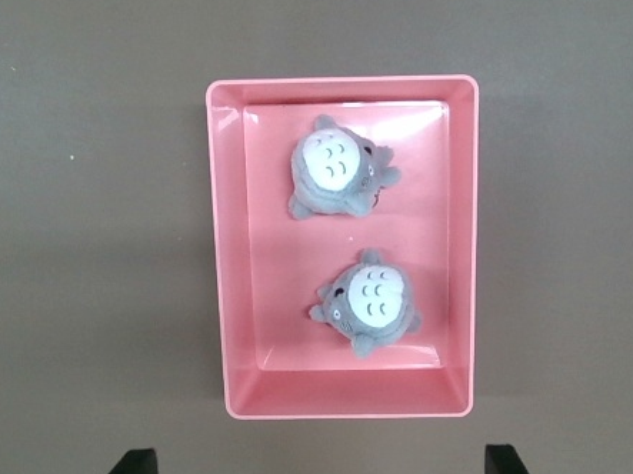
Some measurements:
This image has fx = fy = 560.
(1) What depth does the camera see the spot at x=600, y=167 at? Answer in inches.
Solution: Around 22.4in.
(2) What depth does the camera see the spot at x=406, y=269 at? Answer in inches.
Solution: Roughly 23.9in.
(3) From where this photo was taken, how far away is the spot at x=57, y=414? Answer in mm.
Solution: Somewhere near 673mm.
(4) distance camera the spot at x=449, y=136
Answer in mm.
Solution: I'd say 580mm.
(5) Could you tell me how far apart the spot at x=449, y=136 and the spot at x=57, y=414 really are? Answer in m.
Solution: About 0.558m, straight-line.
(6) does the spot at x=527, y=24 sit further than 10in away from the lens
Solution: Yes
